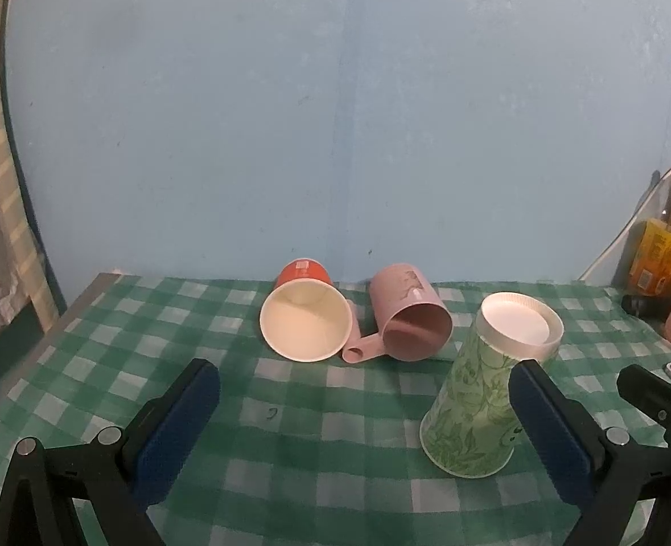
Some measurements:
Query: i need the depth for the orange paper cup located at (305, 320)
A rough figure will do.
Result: 38 cm.
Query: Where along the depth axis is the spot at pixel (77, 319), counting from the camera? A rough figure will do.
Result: 36 cm.
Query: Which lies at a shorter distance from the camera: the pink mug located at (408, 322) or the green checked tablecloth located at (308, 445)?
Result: The green checked tablecloth.
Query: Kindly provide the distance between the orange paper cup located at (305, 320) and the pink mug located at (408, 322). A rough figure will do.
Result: 11 cm.
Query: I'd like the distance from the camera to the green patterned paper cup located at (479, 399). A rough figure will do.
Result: 20 cm.
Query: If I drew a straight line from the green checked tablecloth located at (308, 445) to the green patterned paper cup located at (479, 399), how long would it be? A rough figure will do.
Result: 14 cm.
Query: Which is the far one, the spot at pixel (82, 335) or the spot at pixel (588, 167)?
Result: The spot at pixel (588, 167).
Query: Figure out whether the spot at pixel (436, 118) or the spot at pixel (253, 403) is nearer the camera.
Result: The spot at pixel (253, 403).
